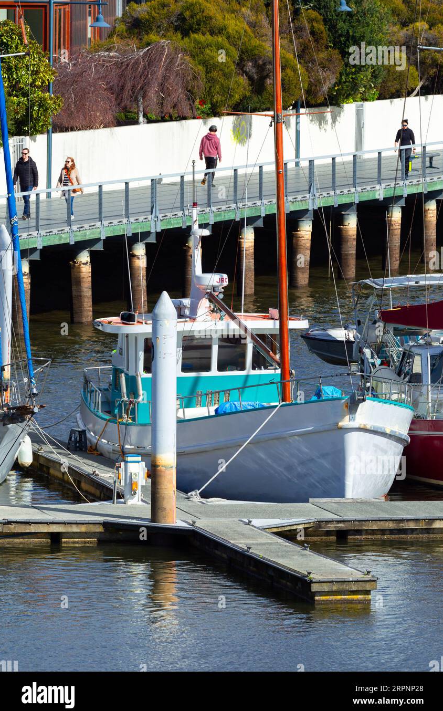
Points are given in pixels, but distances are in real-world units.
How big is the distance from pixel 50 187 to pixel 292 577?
26106mm

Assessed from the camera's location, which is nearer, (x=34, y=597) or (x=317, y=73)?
(x=34, y=597)

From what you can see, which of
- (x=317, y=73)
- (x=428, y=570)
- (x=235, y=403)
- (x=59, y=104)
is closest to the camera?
(x=428, y=570)

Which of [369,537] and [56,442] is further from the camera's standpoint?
[56,442]

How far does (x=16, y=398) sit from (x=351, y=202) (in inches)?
761

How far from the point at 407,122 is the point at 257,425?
24.1m

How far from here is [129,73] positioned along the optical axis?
147 ft

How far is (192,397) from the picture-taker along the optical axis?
2109 cm

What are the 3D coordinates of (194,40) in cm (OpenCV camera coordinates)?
(-92, -1077, 4639)

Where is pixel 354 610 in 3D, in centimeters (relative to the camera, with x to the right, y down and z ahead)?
(149, 287, 1526)

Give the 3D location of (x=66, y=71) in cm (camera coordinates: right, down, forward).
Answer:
(-495, -907, 4334)

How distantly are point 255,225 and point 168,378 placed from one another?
20.7 m

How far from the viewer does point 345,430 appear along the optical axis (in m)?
18.9

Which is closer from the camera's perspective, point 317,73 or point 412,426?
point 412,426

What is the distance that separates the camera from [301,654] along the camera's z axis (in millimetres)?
14120

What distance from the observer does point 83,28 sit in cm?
5761

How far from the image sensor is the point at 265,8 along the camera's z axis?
51327 millimetres

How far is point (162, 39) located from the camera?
47520 millimetres

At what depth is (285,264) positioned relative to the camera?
20607mm

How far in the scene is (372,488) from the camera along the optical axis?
19.7 meters

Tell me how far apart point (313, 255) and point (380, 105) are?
12.3 meters

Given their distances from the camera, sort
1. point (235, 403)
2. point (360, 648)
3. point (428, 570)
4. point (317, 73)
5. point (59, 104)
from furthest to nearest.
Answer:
point (317, 73)
point (59, 104)
point (235, 403)
point (428, 570)
point (360, 648)

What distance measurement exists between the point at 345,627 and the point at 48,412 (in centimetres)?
1181
